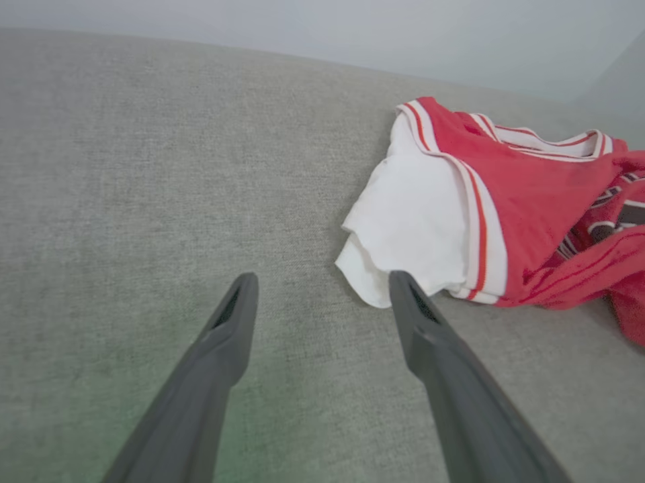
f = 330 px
**How far off is the point at x=382, y=239 from whoever took this picture? (in centimeters)**
16.6 centimetres

**How far off is the point at x=428, y=340 from whoever took this picture? (in centimeters)**
7.7 centimetres

**How far off is the point at x=370, y=194 from whoever took this picture? (in centimeters)**
18.0 centimetres

**How far off is the point at x=566, y=428 from whoever took this picture? (in centimeters)**
16.1 centimetres

**How far off is the point at x=18, y=221 from whoever took this picture? (in centimeters)**
14.6 centimetres

